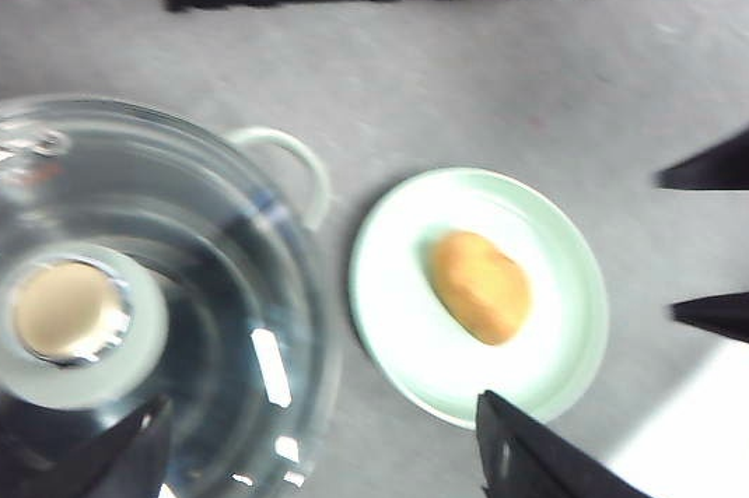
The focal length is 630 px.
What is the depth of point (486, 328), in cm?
46.4
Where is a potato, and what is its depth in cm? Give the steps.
Pixel: (480, 286)
Endpoints: (437, 242), (521, 326)
Size in the image = sqrt((521 - 437)^2 + (326 - 242)^2) = 119 px
Physical size: about 8.6 cm
Depth = focal length * physical size / size in the image = 630 * 8.6 / 119 = 45.5 cm
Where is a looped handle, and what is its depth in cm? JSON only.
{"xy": [251, 133], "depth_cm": 36.5}
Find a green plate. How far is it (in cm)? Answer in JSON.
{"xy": [434, 363], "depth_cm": 48.2}
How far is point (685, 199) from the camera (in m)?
0.589
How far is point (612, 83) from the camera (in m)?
0.608
